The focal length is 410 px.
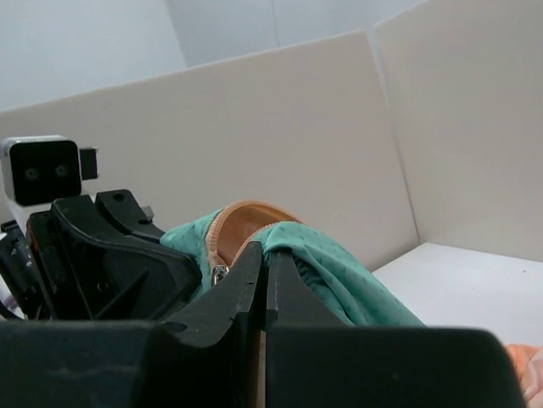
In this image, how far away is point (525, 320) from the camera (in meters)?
0.617

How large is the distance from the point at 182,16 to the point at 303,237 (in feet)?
6.165

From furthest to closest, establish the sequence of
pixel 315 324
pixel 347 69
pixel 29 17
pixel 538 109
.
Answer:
pixel 29 17 → pixel 347 69 → pixel 538 109 → pixel 315 324

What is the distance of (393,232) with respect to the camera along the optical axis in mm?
1010

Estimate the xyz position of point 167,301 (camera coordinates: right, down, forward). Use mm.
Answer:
(-50, 46, 197)

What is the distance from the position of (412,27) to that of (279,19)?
0.487m

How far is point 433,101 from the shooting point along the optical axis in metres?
0.845

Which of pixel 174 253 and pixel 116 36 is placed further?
pixel 116 36

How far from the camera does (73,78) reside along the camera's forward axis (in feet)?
5.341

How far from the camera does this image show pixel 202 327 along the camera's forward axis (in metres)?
0.075

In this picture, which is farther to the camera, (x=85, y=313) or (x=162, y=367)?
(x=85, y=313)

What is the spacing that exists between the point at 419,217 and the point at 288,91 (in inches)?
18.11

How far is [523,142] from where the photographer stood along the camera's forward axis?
70.5 cm

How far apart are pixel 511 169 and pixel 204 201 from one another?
0.580 meters

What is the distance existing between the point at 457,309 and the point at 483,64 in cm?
44.0

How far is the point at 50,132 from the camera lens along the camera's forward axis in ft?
2.154

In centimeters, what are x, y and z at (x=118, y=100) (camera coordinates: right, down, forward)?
(-26.0, -17.5, 69.9)

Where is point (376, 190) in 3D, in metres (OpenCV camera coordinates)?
(0.253, -0.032, 0.975)

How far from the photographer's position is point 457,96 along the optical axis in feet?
2.587

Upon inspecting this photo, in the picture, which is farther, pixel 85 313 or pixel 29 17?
pixel 29 17

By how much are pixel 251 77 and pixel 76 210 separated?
61.6cm

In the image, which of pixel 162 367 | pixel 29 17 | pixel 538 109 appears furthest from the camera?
pixel 29 17

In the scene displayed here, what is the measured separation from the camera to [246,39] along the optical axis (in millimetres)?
1394
